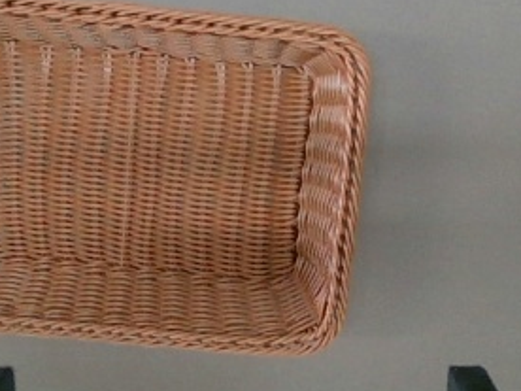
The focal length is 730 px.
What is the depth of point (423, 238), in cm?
58.6
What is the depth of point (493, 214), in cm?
58.5
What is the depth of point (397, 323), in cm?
59.8
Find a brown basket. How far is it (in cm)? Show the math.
Location: (112, 172)
Opposite edges: (94, 337), (122, 4)
Span in pixels = sqrt((122 - 94)^2 + (337 - 4)^2) = 334 px
Physical span ≈ 23.8 cm
Distance = focal length * physical span / span in pixels = 730 * 23.8 / 334 = 52.0 cm
